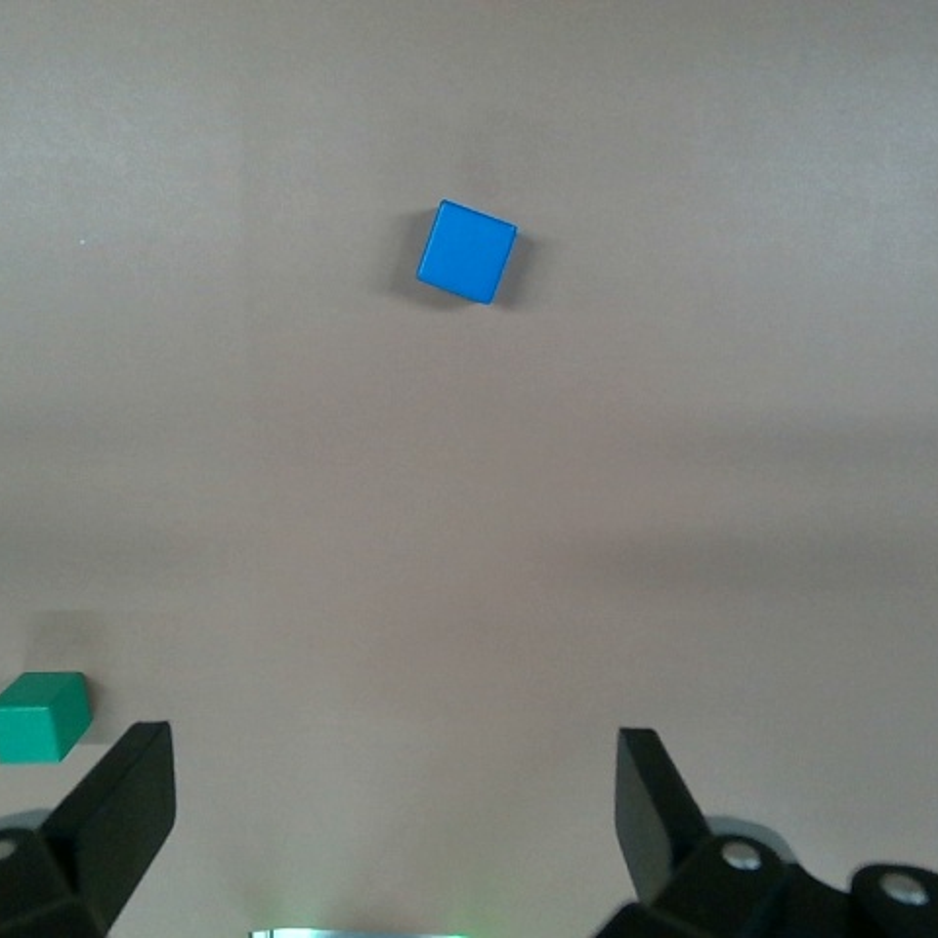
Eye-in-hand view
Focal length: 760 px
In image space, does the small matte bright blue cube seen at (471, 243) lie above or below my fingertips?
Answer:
The small matte bright blue cube seen at (471, 243) appears above the fingertips in the picture.
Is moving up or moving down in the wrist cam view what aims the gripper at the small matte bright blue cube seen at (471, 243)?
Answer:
Go up.
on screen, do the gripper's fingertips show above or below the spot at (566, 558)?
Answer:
In the shot, the gripper's fingertips are below the spot at (566, 558).
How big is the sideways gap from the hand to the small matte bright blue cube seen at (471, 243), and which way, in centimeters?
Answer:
I'd say 2.6 cm to the right.
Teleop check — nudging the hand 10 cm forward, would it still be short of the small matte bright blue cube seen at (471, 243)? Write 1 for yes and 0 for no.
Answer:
1
